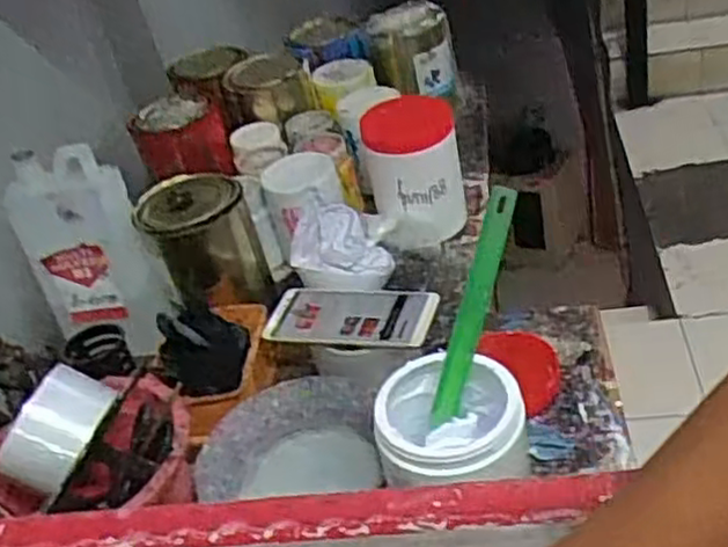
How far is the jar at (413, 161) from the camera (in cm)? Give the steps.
Edges: (402, 95), (424, 246)
Actual size parallel to the image plane ≈ 16.9 cm
Size in pixels = √((424 - 402)² + (246 - 95)²) = 153 px
Focal length ≈ 830 px
Depth = focal length × actual size / size in pixels = 830 × 16.9 / 153 = 91.7 cm
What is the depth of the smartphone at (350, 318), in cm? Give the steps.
Edges: (271, 314), (433, 320)
Actual size parallel to the image plane ≈ 15.3 cm
Size in pixels = √((433 - 271)² + (320 - 314)²) = 162 px
Depth = focal length × actual size / size in pixels = 830 × 15.3 / 162 = 78.4 cm
